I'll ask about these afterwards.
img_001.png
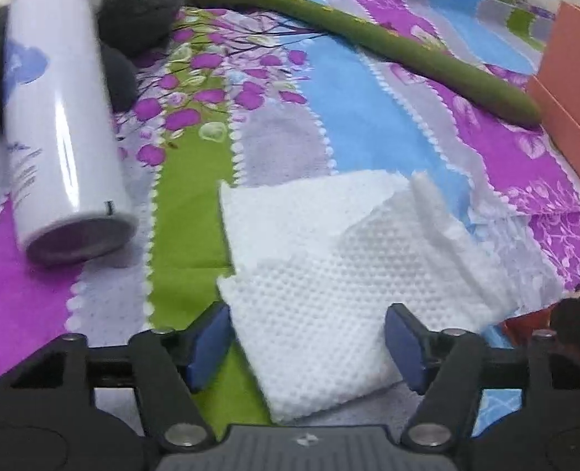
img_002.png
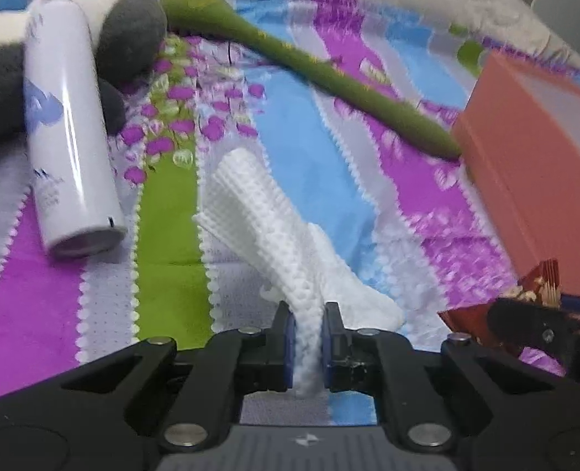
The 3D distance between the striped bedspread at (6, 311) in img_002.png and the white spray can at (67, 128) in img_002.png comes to 12.5 cm.
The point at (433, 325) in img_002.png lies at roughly 27.0 cm from the camera.
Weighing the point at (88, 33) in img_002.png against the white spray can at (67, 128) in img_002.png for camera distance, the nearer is the white spray can at (67, 128) in img_002.png.
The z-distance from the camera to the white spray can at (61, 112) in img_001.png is 16.7 cm.
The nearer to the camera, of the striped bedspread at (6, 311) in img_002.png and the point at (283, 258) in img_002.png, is the point at (283, 258) in img_002.png.
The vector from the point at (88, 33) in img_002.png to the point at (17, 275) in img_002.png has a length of 19.9 cm.
